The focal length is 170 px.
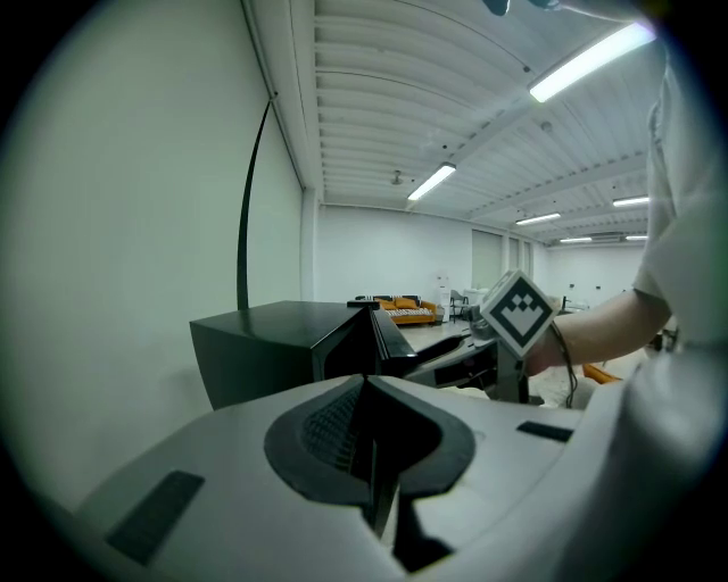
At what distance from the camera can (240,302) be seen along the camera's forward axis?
3.129 ft

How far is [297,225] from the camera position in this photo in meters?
2.453

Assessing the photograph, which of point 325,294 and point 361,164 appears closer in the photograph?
point 361,164

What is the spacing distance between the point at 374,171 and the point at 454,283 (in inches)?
139.47

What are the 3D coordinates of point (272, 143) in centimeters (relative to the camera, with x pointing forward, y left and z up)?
(111.0, 77.7, 127.1)

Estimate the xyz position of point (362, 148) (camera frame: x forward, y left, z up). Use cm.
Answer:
(202.7, 0.9, 202.5)

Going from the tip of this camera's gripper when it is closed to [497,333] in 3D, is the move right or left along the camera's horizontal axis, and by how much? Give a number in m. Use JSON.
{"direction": "right", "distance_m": 0.133}

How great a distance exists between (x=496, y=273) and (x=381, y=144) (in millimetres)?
5227

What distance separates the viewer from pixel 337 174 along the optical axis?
273.2 cm

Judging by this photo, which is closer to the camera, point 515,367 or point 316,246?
point 515,367

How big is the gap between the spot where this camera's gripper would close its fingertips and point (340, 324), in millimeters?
239

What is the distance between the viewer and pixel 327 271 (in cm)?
385.7

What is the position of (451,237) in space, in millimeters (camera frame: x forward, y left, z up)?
(4364, -2442, 1508)

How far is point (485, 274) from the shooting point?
4.720 meters

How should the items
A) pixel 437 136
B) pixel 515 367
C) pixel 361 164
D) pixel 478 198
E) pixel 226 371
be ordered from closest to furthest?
1. pixel 515 367
2. pixel 226 371
3. pixel 437 136
4. pixel 361 164
5. pixel 478 198

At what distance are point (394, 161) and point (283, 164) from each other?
171.8 centimetres

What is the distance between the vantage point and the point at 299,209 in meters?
2.511

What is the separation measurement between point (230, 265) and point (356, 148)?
7.625ft

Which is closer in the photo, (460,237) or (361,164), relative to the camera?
(361,164)

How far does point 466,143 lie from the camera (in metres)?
1.633

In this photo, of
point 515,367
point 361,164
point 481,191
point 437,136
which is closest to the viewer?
point 515,367

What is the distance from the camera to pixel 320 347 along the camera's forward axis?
0.247m

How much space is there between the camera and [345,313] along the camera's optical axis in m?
0.452

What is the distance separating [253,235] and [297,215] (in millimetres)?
1555

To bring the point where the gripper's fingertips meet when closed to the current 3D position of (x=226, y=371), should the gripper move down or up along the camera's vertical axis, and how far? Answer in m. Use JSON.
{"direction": "down", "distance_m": 0.106}

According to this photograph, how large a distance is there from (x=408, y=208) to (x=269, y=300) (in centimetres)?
367.8

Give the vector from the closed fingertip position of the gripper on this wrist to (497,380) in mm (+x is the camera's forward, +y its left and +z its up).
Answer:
(45, -147, -49)
